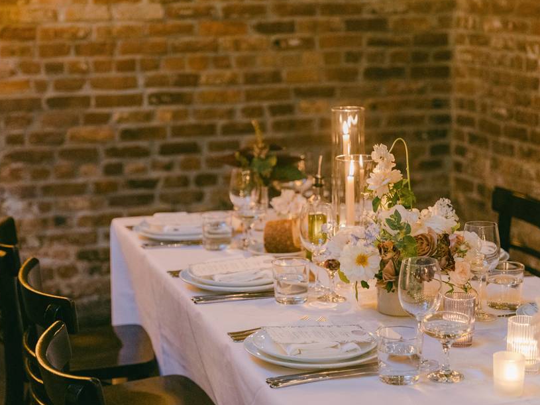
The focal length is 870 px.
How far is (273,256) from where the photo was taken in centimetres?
271

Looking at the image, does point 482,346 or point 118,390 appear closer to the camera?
point 482,346

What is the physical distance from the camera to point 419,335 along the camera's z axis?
67.8 inches

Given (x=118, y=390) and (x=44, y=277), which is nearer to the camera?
(x=118, y=390)

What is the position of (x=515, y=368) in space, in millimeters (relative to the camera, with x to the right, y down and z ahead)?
(463, 313, 1632)

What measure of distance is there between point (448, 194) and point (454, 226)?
2692 millimetres

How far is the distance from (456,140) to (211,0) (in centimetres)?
147

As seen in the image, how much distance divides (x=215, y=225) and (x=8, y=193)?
5.26ft

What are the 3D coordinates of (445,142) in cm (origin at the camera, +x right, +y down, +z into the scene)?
(93, -32, 462)

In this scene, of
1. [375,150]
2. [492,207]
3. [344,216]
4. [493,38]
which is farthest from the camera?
[493,38]

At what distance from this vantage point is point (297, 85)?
437cm

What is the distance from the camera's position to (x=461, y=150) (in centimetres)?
454

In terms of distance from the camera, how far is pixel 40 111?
13.4ft

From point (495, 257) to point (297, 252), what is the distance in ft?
2.63

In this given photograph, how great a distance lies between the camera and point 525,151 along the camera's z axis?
397 centimetres

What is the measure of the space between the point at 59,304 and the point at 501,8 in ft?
8.93

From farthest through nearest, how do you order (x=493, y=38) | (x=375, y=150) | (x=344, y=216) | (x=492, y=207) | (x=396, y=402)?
(x=493, y=38), (x=492, y=207), (x=344, y=216), (x=375, y=150), (x=396, y=402)

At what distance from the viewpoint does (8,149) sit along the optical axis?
13.3 ft

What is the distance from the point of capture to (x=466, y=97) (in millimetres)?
4444

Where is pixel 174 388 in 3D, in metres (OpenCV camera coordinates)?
(-0.27, 0.52, 2.43)

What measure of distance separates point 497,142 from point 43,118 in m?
2.16

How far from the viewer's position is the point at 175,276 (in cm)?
255
